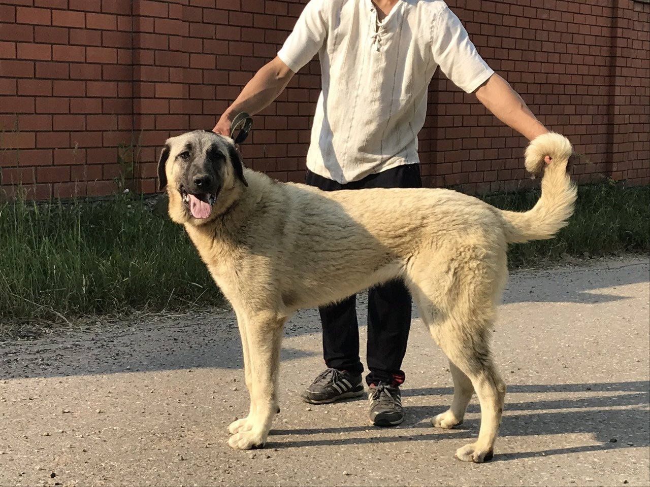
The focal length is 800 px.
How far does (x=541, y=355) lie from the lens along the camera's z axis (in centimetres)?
529

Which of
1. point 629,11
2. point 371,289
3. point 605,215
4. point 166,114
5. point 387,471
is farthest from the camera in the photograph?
point 629,11

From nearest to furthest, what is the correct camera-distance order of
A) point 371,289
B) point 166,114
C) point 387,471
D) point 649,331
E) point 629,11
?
point 387,471
point 371,289
point 649,331
point 166,114
point 629,11

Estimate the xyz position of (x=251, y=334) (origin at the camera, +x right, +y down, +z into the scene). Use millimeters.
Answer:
(-347, 428, 3730)

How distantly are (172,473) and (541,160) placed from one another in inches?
87.1

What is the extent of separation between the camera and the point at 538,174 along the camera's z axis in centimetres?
396

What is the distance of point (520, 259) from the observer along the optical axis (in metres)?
7.87

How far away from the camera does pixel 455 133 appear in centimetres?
965

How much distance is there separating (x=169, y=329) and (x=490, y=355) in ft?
8.05

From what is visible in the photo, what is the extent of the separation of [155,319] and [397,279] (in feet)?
7.47

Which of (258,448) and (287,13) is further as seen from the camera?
(287,13)

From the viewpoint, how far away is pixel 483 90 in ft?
13.4

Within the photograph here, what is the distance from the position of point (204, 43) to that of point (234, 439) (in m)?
4.74

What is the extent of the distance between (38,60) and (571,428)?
5.02 metres

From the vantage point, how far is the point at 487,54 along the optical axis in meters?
9.95

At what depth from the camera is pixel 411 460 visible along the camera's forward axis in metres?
3.69

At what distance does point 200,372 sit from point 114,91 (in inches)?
131

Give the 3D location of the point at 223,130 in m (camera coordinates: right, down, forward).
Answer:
(-0.50, -0.55, 3.90)

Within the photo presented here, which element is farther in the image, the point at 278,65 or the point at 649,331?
the point at 649,331

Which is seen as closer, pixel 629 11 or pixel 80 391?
pixel 80 391

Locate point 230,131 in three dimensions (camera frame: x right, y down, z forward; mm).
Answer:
(-466, -554, 3914)

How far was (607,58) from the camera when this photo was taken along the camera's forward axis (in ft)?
39.3

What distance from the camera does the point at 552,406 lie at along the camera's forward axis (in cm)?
443
